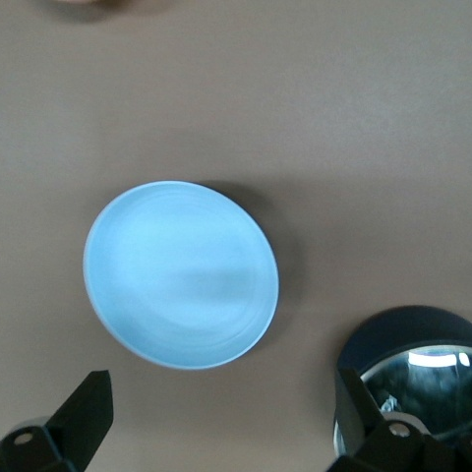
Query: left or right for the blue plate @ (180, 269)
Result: Left
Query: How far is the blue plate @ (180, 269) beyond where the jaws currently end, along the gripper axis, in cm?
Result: Roughly 24.5 centimeters
